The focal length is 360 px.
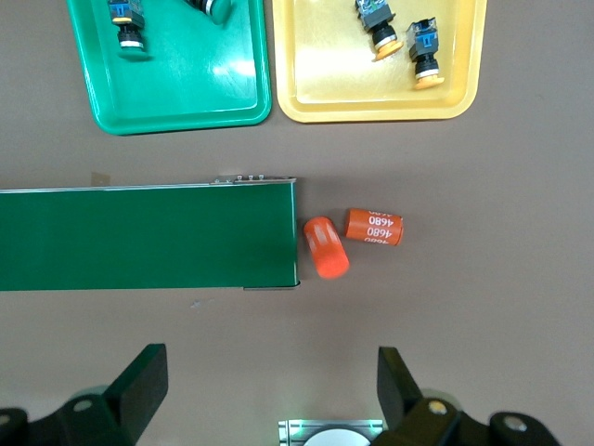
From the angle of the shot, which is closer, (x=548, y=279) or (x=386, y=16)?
(x=386, y=16)

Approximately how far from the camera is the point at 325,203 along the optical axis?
55.0cm

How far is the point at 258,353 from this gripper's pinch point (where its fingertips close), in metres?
0.505

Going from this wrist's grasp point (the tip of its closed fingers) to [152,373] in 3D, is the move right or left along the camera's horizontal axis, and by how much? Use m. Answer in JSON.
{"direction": "left", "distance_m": 0.045}

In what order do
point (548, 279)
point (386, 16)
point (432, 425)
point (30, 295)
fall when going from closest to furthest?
point (432, 425)
point (386, 16)
point (548, 279)
point (30, 295)

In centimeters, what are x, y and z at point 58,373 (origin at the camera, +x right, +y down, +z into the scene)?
(-45.0, 27.9, 66.6)

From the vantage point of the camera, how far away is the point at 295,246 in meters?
0.508

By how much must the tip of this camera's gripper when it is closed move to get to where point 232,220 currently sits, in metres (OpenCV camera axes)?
(-0.081, -0.065, 0.328)

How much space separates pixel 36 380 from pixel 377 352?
638mm

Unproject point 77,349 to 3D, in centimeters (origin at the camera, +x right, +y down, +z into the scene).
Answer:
(-40.4, 22.8, 64.8)

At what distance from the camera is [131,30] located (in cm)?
46.4

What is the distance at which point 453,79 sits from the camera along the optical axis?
1.602 feet

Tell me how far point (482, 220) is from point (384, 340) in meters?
0.255

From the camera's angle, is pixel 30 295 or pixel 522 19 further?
pixel 30 295

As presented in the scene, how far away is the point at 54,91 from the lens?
0.515m

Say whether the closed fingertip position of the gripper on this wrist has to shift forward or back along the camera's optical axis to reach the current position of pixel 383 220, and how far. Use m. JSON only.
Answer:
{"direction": "forward", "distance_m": 0.357}

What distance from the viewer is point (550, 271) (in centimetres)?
57.0

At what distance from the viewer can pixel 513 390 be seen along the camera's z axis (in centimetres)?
64.0

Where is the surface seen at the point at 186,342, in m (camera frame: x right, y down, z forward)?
(-0.201, 0.209, 0.635)

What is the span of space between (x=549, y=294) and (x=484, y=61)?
0.383 meters

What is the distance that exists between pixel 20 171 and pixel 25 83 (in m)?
0.133

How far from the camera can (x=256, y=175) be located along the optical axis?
1.775 ft

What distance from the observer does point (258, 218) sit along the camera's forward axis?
0.491 metres

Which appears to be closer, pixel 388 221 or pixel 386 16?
pixel 386 16

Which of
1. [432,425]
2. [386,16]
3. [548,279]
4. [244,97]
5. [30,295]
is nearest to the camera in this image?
[432,425]

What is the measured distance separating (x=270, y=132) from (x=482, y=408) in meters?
0.619

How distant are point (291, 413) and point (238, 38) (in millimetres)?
642
